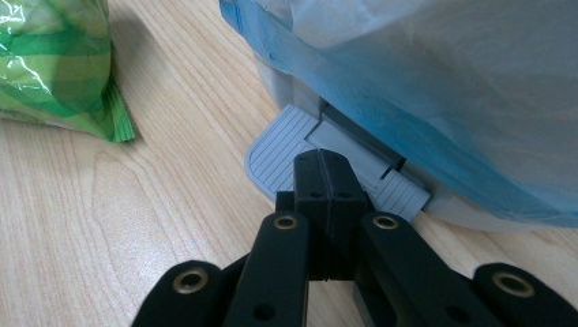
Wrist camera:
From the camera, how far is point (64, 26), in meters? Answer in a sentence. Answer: Point (64, 26) appears at a camera distance of 0.125 m.
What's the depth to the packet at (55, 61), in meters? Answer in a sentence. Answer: From the lens, the packet at (55, 61) is about 0.122 m away.
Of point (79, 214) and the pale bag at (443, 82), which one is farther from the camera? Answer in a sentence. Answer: Of the pale bag at (443, 82) and point (79, 214), the camera is farther from point (79, 214).
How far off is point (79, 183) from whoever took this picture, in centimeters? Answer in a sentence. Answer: Point (79, 183) lies at roughly 13.4 cm from the camera.
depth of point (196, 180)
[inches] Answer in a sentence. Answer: In this image, the depth of point (196, 180) is roughly 5.2 in.
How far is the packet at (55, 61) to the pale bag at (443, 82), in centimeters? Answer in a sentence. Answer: In the real scene, the packet at (55, 61) and the pale bag at (443, 82) are separated by 14.4 cm, point to point.
